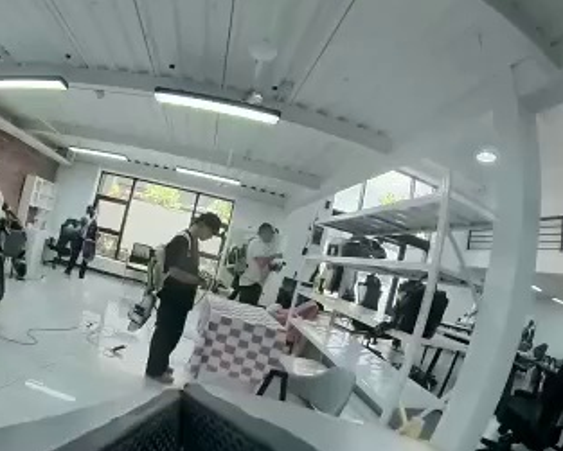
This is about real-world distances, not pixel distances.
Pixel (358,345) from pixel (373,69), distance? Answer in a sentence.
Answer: That's roughly 255 centimetres.
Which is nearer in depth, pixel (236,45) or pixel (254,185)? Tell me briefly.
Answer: Should be pixel (236,45).
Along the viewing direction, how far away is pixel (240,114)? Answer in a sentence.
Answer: That's 249 centimetres.
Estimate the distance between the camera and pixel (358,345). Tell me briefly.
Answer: About 279 centimetres.
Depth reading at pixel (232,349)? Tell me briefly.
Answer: Looks like 191 centimetres.
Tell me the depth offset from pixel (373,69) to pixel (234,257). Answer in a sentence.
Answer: Pixel (234,257) is 130 centimetres farther back.
